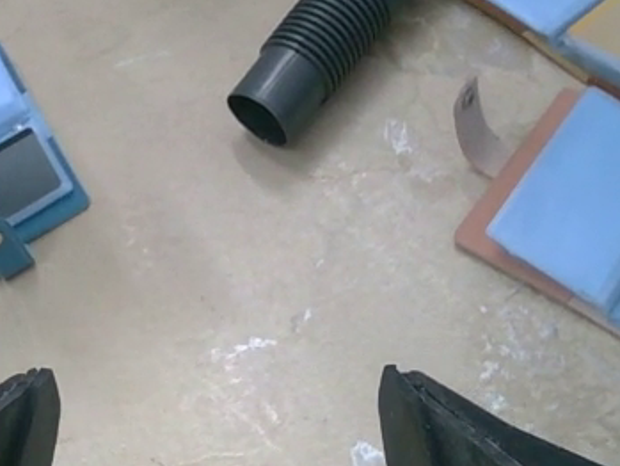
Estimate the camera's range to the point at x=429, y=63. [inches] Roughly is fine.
17
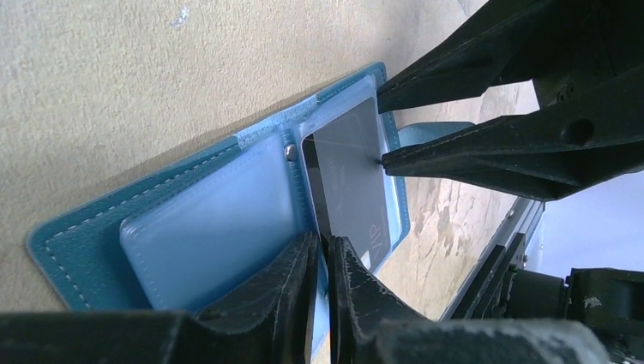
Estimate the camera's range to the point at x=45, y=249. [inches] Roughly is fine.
3
